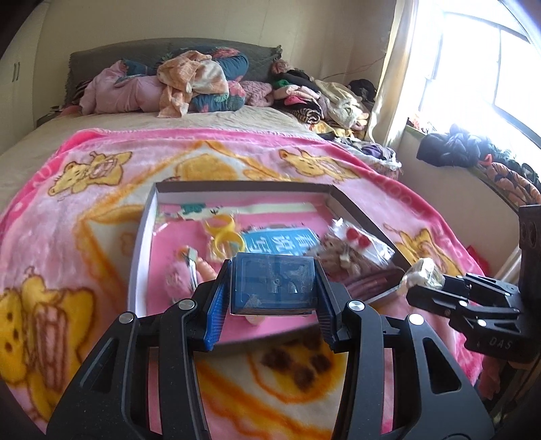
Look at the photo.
The image puts the shallow cardboard box at (143, 237) at a depth of 19cm.
Taking depth into account, the flat blue square packet at (273, 288) and the point at (338, 68) are 281cm apart.
The distance from the camera to the flat blue square packet at (273, 288) comes out to 9cm.
The real-world distance between the point at (387, 75) and the point at (229, 93) is approximately 143cm.
Measured from the camera, the farther of the point at (338, 68) and the point at (414, 136) is the point at (338, 68).
